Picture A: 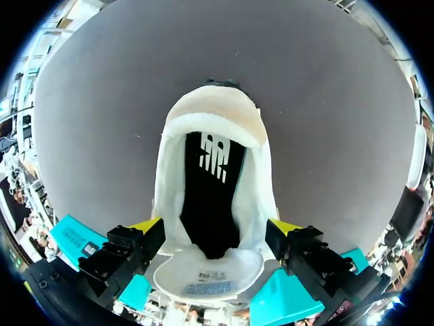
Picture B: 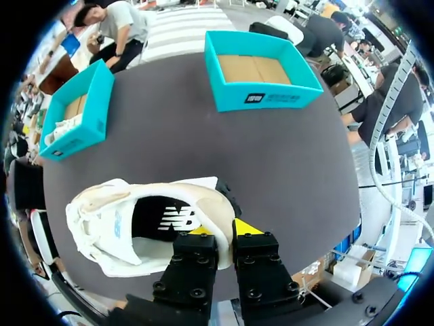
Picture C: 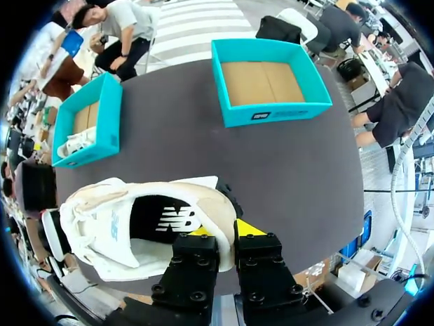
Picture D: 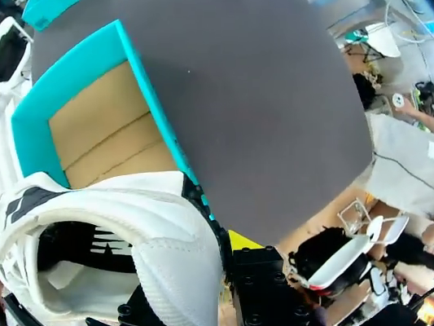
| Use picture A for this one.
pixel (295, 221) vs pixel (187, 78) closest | Pixel (187, 78) |
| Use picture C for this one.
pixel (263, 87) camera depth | 50.2cm |
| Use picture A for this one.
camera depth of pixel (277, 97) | 15.3cm |
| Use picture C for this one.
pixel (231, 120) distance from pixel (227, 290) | 63.3cm |
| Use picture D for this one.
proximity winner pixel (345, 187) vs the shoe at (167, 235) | The shoe at (167, 235) |
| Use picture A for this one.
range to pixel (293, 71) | 13.6cm |
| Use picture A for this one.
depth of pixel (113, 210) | 25.0cm |
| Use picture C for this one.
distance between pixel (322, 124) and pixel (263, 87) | 30.1cm |
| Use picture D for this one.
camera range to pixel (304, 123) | 40.3cm |
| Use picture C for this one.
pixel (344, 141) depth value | 49.4cm |
